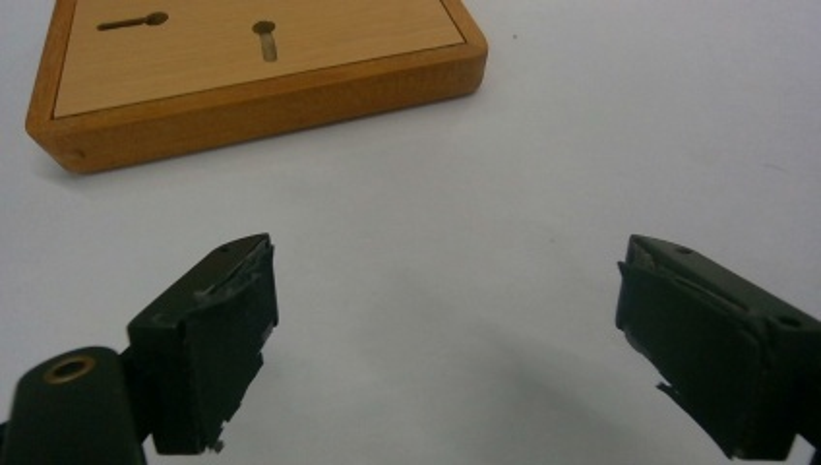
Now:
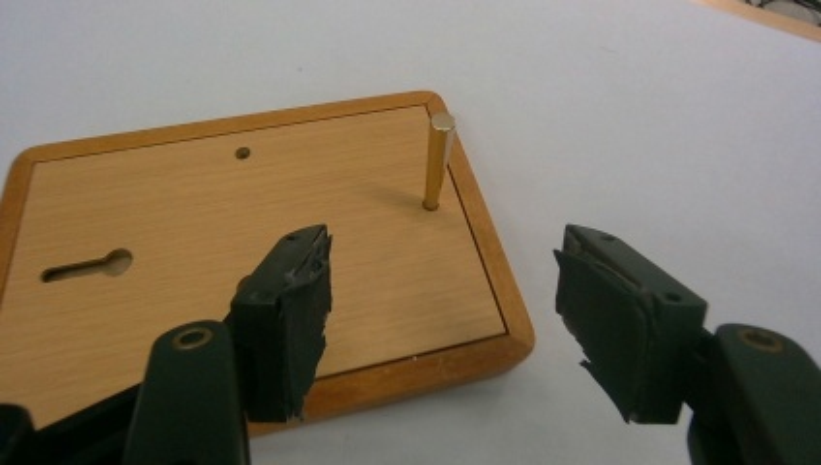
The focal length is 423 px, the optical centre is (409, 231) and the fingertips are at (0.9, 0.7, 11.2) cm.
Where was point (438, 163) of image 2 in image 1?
out of view
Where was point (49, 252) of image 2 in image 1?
[101, 11]
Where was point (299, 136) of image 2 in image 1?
out of view
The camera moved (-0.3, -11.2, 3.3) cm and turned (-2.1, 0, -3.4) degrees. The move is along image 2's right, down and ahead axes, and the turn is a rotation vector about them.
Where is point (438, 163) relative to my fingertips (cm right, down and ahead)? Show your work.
Same point in image 1: out of view, so can't triangulate
Estimated depth: about 13.3 cm
Right of the camera = (x - centre x) * depth / focal length = (438 - 409) * 13.3 / 423 = 0.9 cm
Down from the camera = (y - centre y) * depth / focal length = (163 - 231) * 13.3 / 423 = -2.1 cm
From the fingertips = (right, down, depth) - fingertips = (0.9, -2.1, 13.3) - (0.9, 0.7, 11.2) = (0.0, -2.8, 2.1) cm
Is that point where the fingertips would close? no
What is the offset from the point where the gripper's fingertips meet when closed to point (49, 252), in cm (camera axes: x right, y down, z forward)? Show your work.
Same point in image 1: (101, 11)
Lens distortion: small
With the camera's turn undone = (101, 11) rotated by (2.1, 0, 3.4) degrees = (109, -28)
Shift in y = -28 - 252 = -280 px
Pixels from centre = -28 - 231 = -259 px
Depth = (focal length * move down - pixels from centre * move ahead) / shift = (423 * (-11.2) - (-259) * 3.3) / (-280) = (-4737.6 - (-854.7)) / (-280) = -3882.9 / (-280) = 13.9 cm
Right of the camera: about -12.0 cm
Down from the camera: about 0.7 cm
From the fingertips = (right, down, depth) - fingertips = (-12.0, 0.7, 13.9) - (0.9, 0.7, 11.2) = (-12.9, 0.0, 2.7) cm
Is that point where the fingertips would close? no
